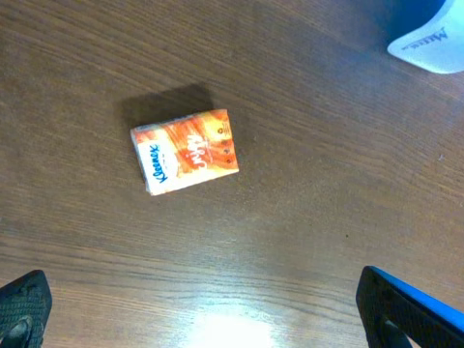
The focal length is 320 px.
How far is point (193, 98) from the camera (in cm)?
26.5
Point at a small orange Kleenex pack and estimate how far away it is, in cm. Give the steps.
Location: (184, 146)
Edges: (140, 162), (232, 141)
Size in pixels = sqrt((232 - 140)^2 + (162 - 141)^2) = 94 px
Real size ≈ 7.3 cm
Depth = focal length * real size / size in pixels = 320 * 7.3 / 94 = 24.9 cm
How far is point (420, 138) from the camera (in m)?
0.337
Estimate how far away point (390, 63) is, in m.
0.311
